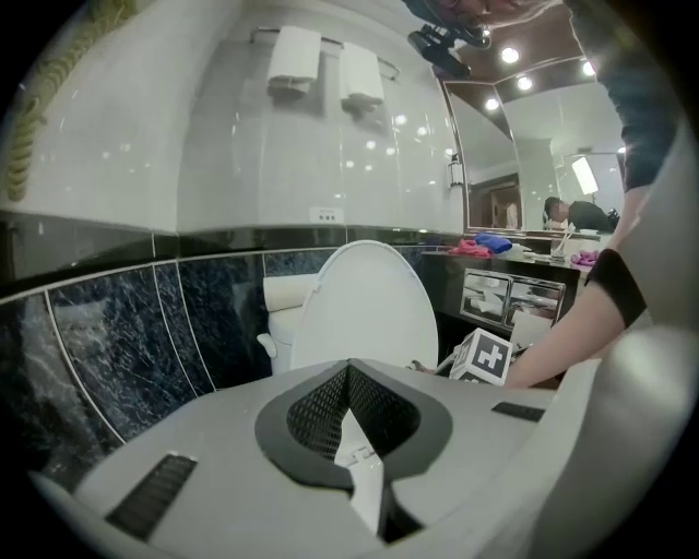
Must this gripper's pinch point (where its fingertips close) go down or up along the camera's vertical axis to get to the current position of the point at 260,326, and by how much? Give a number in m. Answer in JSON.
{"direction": "down", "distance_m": 0.085}

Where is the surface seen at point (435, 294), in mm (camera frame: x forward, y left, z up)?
(610, -358, -68)

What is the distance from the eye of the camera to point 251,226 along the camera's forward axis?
1.215 ft

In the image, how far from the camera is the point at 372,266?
320 millimetres

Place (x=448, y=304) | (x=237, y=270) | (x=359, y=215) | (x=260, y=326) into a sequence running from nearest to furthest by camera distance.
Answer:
(x=237, y=270) → (x=260, y=326) → (x=359, y=215) → (x=448, y=304)

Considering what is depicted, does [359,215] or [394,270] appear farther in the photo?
[359,215]

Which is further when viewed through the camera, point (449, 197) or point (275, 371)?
point (449, 197)

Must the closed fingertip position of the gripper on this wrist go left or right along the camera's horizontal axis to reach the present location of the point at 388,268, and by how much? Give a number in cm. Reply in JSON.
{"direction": "right", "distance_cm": 8.0}

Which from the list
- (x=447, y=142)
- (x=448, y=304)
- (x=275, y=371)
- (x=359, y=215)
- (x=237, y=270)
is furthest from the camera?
(x=447, y=142)

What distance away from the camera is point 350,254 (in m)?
0.295

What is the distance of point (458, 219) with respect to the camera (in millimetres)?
726

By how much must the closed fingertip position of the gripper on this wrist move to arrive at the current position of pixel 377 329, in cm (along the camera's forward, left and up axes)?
(22.3, -5.8, -5.6)

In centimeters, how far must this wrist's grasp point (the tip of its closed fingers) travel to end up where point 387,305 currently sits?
24.3

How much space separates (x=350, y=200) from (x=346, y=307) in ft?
1.107

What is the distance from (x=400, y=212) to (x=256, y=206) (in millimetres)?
469

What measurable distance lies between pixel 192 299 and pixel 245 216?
0.254 metres

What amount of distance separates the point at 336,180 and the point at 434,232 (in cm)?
46.9

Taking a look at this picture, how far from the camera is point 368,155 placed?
47.0 cm

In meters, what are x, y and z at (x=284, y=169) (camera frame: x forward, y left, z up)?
(0.377, 0.162, 0.286)

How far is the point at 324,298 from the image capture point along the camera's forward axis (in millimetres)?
272

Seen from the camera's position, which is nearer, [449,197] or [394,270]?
[394,270]

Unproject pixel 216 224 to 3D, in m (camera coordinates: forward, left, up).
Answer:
(0.333, 0.316, 0.130)

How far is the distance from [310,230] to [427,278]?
0.493m

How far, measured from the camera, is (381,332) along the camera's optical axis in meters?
0.339

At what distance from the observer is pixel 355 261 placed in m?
0.301

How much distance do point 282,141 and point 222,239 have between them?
12.13 inches

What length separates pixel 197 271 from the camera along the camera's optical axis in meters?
0.328
